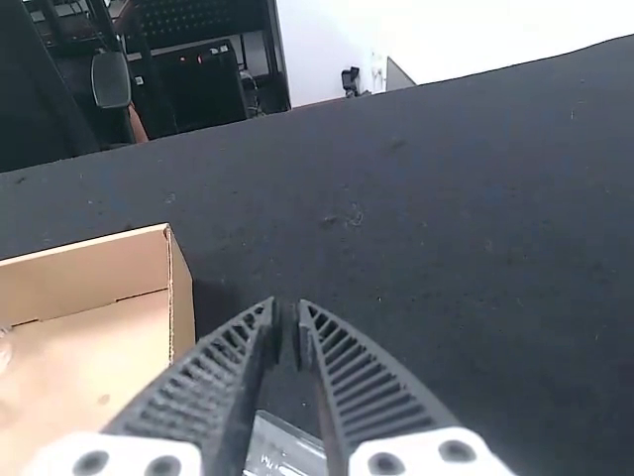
Find the real distance, not the image one, between the spot at (117,238) and the spot at (563,398).
[A] 54.2 centimetres
[B] 24.7 centimetres
Answer: B
Find the real distance, not the image one, between the spot at (165,197) and the spot at (403,231).
[A] 10.9 centimetres
[B] 6.1 centimetres
[C] 3.4 centimetres
[D] 19.5 centimetres
Answer: D
Find the real distance, not the image one, between the spot at (399,103) and the spot at (57,195).
[A] 32.0 centimetres
[B] 16.1 centimetres
Answer: A
Check if the spot at (57,195) is closer to camera than the spot at (117,238).
[A] Yes
[B] No
Answer: B
Next: the spot at (563,398) or the spot at (598,176), which is closer to the camera?
[A] the spot at (598,176)
[B] the spot at (563,398)
Answer: B
How far from the camera would you say the spot at (399,103) is?
[A] 42.8 centimetres
[B] 26.1 centimetres
[C] 70.1 centimetres
Answer: A
am i right that the spot at (403,231) is further from camera than the spot at (165,197)
[A] Yes
[B] No
Answer: B
